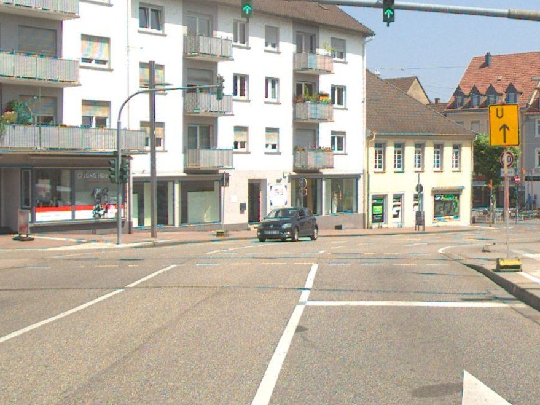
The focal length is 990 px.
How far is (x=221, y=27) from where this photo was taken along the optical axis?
2169 inches

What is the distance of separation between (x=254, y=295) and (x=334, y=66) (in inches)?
1936

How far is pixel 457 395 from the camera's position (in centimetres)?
739

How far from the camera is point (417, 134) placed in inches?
2726

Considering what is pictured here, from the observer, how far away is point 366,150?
217 ft

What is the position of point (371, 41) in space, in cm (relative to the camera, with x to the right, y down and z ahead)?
(669, -1019, 6537)

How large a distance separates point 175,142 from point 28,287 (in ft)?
115

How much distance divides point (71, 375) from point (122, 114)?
40.2 meters

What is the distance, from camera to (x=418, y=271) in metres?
19.0

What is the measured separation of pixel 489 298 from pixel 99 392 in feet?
26.9

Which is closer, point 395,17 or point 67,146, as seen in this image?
point 395,17

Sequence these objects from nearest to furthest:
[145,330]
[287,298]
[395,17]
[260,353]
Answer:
1. [260,353]
2. [145,330]
3. [287,298]
4. [395,17]

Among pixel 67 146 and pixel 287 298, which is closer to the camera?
pixel 287 298

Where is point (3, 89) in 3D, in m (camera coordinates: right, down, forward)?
(-10.96, -4.50, 42.98)

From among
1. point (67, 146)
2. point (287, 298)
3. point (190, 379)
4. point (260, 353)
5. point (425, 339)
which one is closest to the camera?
point (190, 379)

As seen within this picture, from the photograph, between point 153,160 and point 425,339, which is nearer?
point 425,339

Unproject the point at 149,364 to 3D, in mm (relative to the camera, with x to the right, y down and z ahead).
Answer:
(-1060, 1380, 9097)

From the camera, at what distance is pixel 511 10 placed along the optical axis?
840 inches

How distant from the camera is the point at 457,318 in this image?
1213 centimetres

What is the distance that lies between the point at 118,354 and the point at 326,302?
5050mm

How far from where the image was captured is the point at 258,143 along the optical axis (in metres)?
57.7

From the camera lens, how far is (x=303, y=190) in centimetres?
5659

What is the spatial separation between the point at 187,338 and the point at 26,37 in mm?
35507
